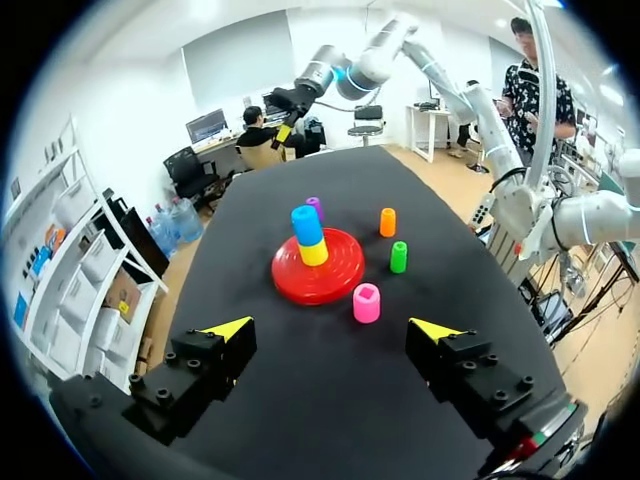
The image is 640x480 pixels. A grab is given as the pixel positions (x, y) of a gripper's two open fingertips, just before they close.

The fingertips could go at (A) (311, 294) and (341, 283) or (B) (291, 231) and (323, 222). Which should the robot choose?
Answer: B

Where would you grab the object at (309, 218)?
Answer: [[289, 234], [326, 224]]

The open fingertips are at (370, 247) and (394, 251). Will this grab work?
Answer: No

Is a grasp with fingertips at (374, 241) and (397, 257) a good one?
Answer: No

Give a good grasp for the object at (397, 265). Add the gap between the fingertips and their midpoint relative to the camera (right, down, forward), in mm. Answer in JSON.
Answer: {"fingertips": [[384, 258], [411, 261]], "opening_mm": 46, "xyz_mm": [116, 27, 348]}

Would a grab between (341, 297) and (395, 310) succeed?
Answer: Yes

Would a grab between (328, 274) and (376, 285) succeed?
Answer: No

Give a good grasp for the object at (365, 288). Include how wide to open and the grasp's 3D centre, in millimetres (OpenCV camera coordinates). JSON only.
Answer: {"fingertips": [[346, 306], [386, 305]], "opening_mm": 58, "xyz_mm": [53, 90, 294]}

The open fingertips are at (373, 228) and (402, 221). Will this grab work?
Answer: Yes

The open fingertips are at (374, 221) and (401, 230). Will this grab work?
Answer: Yes

